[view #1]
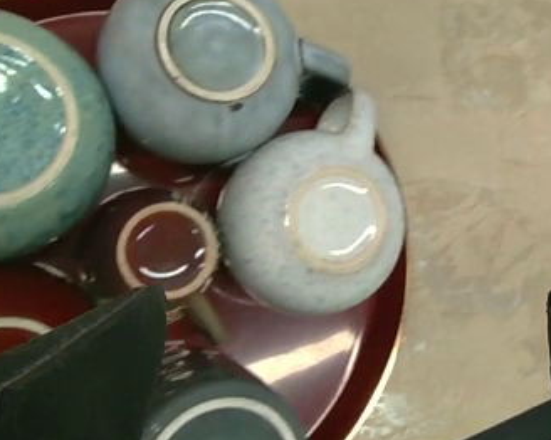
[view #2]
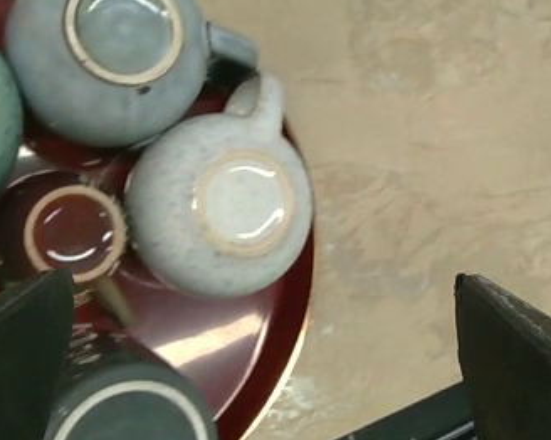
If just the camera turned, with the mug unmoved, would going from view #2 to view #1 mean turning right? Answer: no
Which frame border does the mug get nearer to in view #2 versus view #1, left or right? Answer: left
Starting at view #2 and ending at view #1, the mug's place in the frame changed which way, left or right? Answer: right
